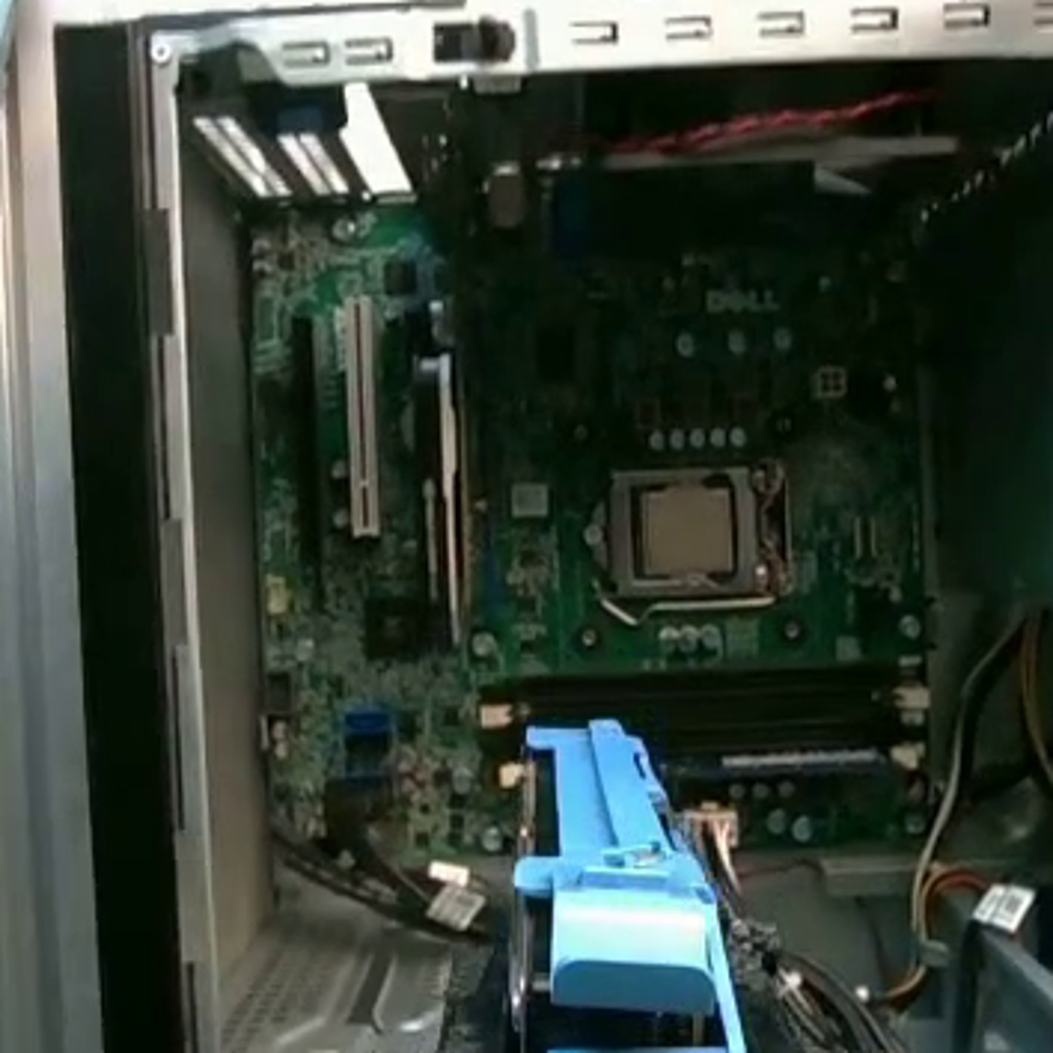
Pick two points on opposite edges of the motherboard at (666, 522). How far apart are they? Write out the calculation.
Physical size ≈ 24.4 cm
Edge pixels: (259, 535), (919, 515)
Size in the image = sqrt((919 - 259)^2 + (535 - 515)^2) = 660 px
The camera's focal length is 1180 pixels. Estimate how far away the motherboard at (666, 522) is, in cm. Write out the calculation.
Depth = focal length * physical size / size in the image = 1180 * 24.4 / 660 = 43.6 cm
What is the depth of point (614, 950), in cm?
12.6
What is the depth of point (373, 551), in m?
0.436
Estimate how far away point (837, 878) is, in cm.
44.2
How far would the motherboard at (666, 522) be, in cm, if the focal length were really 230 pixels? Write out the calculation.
Depth = focal length * physical size / size in the image = 230 * 24.4 / 660 = 8.5 cm
